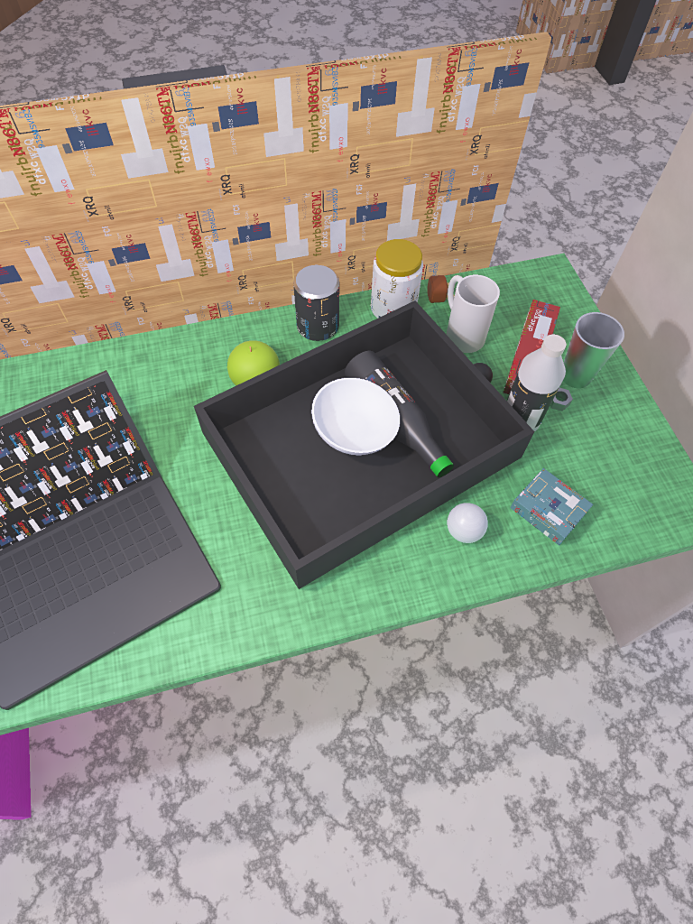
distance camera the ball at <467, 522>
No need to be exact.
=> 888 millimetres
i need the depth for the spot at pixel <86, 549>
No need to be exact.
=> 904 millimetres
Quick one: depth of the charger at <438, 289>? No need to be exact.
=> 1125 millimetres
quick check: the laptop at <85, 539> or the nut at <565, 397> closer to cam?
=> the laptop
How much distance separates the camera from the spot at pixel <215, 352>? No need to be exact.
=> 1097 millimetres
